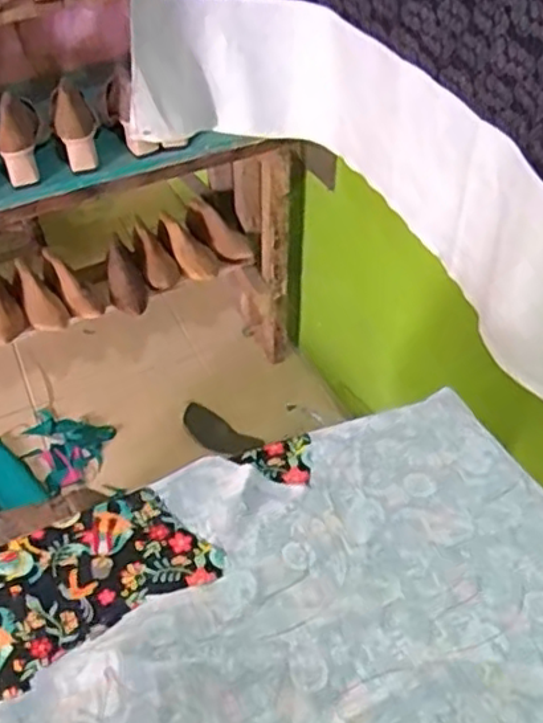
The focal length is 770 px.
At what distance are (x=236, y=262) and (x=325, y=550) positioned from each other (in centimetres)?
104.2

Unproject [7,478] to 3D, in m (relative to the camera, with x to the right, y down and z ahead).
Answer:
(-0.548, 0.243, 1.544)

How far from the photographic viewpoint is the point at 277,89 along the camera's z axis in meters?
1.283

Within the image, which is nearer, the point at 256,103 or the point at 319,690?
the point at 319,690

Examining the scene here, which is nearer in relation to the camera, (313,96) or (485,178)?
(485,178)

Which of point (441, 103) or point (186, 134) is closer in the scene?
point (441, 103)

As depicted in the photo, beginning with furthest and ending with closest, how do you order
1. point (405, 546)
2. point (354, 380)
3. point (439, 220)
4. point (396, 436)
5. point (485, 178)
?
1. point (354, 380)
2. point (439, 220)
3. point (485, 178)
4. point (396, 436)
5. point (405, 546)

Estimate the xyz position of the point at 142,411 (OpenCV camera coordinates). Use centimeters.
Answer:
(-28.6, 11.0, 167.2)

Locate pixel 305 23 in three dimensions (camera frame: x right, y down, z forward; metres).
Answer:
(0.052, -0.537, 1.225)

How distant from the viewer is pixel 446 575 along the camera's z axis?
0.628m

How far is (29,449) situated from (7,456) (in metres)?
0.051

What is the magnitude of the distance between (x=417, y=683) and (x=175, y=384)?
48.07 inches

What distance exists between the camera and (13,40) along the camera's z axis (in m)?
1.403

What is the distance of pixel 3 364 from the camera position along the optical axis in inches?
65.32

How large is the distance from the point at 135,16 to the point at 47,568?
0.893 meters

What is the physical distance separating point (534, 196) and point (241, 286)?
949 millimetres

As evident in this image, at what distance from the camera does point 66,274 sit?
5.097 ft

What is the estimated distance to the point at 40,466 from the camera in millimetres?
1555

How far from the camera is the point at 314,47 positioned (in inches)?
49.12

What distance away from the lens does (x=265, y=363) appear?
1.745 meters

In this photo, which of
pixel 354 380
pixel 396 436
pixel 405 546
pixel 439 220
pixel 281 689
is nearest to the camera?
pixel 281 689

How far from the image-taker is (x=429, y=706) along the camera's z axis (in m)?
0.537

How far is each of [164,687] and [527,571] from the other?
0.298 m
